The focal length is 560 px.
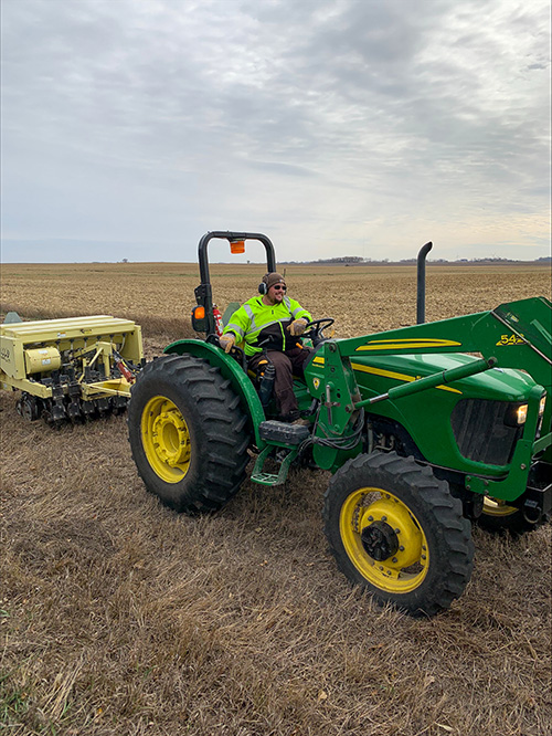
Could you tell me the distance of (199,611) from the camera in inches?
111

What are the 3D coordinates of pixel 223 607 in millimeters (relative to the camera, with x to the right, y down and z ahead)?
(-272, 1242, 2898)

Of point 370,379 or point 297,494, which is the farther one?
point 297,494

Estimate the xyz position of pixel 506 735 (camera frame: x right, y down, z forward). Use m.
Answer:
(0.94, 1.50, 2.28)

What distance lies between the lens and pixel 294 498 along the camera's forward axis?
424 centimetres

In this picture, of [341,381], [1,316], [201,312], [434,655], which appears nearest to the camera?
[434,655]

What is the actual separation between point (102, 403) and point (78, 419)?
388 millimetres

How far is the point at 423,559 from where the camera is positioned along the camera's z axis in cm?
291

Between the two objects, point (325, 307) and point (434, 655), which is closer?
point (434, 655)

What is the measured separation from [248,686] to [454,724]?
2.80ft

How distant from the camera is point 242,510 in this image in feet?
13.2

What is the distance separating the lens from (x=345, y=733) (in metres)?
2.20

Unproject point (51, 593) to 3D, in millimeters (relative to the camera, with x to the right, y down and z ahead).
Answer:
(-1168, 1174, 2900)

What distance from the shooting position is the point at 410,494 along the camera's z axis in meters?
2.79

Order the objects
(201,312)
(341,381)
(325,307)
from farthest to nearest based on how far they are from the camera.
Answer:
(325,307), (201,312), (341,381)

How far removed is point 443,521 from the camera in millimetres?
2703

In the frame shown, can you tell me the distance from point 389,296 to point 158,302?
1009cm

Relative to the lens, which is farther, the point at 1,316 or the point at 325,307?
the point at 325,307

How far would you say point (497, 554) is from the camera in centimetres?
355

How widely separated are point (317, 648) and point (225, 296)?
80.7ft

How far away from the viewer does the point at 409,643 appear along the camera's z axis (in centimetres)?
270

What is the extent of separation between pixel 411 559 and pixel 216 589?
1.06 m

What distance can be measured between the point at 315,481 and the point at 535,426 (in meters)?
2.14
